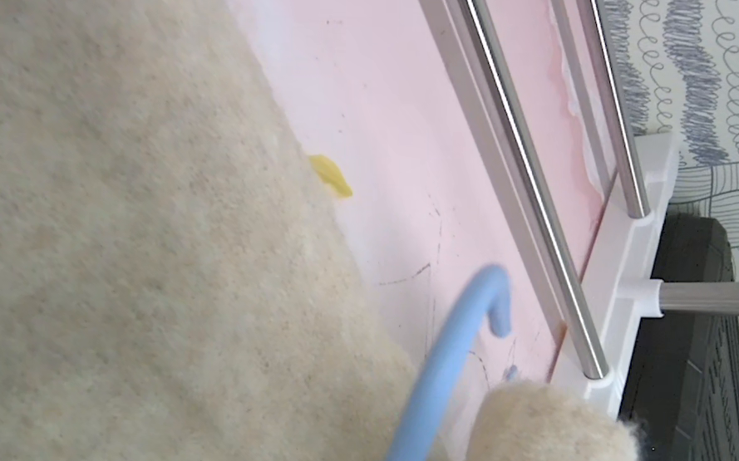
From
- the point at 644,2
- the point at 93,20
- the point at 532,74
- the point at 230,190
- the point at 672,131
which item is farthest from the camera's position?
the point at 672,131

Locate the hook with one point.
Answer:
(437, 366)

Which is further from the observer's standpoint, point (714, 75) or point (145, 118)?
point (714, 75)

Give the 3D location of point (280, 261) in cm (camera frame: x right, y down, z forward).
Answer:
(-2.5, 0.9, 15.9)

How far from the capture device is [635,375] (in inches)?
17.41

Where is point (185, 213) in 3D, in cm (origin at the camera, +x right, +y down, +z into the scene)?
(-4.4, -0.3, 13.5)

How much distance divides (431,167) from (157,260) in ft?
0.605

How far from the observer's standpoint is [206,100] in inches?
5.59

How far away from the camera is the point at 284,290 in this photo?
0.159 m

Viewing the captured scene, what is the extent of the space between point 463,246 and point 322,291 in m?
0.154

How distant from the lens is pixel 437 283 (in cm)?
28.8

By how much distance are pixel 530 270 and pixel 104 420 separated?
0.301m

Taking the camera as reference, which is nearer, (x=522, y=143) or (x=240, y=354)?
(x=240, y=354)

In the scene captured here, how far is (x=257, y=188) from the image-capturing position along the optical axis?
0.154 metres

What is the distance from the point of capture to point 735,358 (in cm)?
57.5

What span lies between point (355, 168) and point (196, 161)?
111 mm

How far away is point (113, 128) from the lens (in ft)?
0.402

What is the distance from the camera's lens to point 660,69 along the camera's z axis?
516mm
